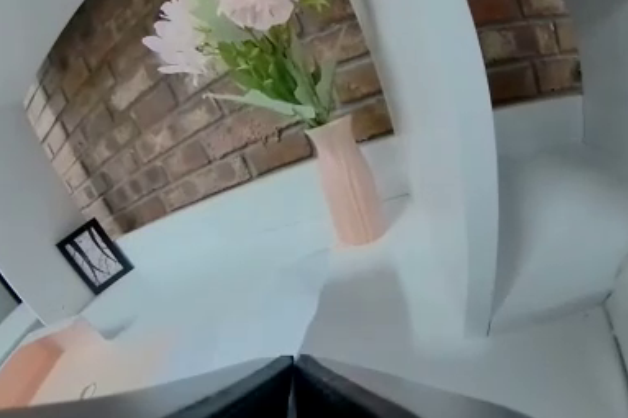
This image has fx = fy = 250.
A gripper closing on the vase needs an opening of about 5.1 centimeters.
